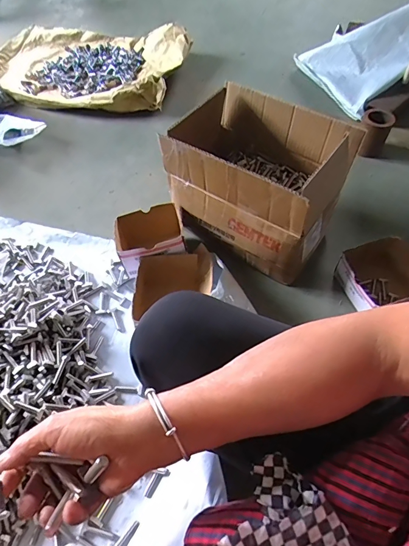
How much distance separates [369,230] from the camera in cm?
95.4

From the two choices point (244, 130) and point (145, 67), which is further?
point (145, 67)

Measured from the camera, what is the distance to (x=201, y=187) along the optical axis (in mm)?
754

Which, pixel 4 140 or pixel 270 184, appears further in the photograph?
pixel 4 140

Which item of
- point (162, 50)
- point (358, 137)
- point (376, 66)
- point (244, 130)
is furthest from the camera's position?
point (162, 50)

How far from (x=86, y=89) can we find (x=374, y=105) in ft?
3.083

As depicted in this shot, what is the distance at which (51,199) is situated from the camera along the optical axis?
3.282ft

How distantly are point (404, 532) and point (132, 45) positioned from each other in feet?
5.153

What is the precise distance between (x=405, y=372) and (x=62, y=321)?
0.639m

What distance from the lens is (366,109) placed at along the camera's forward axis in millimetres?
1093

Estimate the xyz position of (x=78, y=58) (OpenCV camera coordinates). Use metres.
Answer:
(-0.472, -0.800, 1.349)

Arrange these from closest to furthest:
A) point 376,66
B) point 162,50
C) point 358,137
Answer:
point 358,137 < point 376,66 < point 162,50

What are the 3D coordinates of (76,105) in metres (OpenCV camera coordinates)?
(-0.414, -0.540, 1.167)

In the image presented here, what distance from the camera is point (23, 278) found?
0.845 m

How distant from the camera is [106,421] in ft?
0.896

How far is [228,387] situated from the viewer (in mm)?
289

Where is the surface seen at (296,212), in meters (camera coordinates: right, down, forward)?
(0.160, -0.105, 0.632)

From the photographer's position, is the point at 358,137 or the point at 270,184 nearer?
the point at 270,184

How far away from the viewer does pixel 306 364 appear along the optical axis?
28.4 centimetres

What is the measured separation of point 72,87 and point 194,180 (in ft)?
2.667

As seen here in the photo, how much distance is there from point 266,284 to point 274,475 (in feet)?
1.773

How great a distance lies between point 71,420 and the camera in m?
0.276

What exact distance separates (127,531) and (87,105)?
1.143 meters
